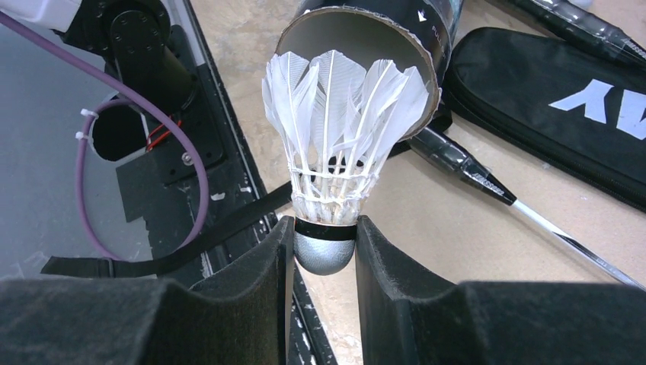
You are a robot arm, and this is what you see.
Q: Check: point [88, 131] nearer than 18 centimetres to camera?
A: Nope
Q: How long would a straight line from point [34, 216] to point [491, 222] be?
A: 45.2 centimetres
Q: how far away is point [580, 212] from the camera in this shot
A: It's 26.4 centimetres away.
Q: Could you estimate how far point [476, 54] is from the camera?
A: The depth is 30.0 centimetres.
Q: Is the distance from the camera to point [509, 68] greater than the distance to point [34, 216]?
A: Nope
Q: From this vantage point, how far off is point [58, 172]?
A: Maybe 36.0 centimetres.
Q: Estimate the distance between the camera and point [491, 222].
A: 27.3 centimetres, roughly.
Q: Please give distance of point [509, 68] from point [88, 131].
A: About 44.0 centimetres.
